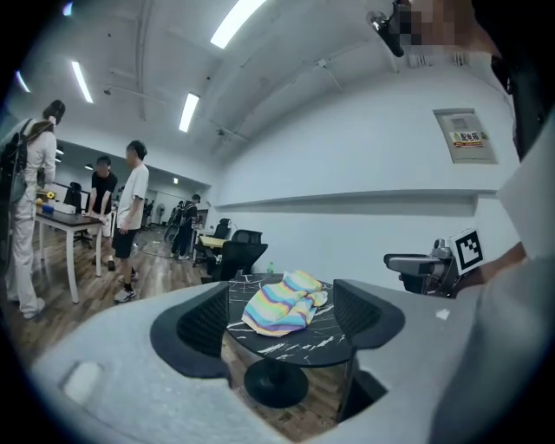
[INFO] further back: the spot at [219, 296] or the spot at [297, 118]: the spot at [297, 118]
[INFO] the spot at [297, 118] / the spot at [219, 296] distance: 2.41 m
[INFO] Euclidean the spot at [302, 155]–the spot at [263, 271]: 1.70 m
